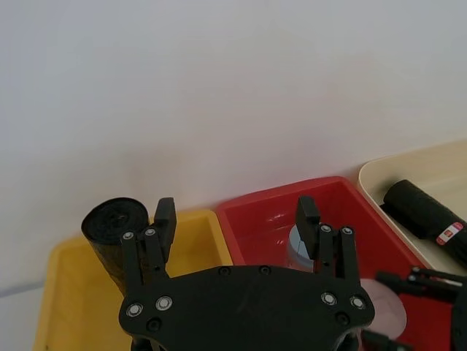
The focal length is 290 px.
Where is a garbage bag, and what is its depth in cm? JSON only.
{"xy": [425, 215], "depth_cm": 38.4}
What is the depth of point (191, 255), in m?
0.363
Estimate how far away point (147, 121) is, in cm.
26.5
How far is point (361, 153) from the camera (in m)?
0.375
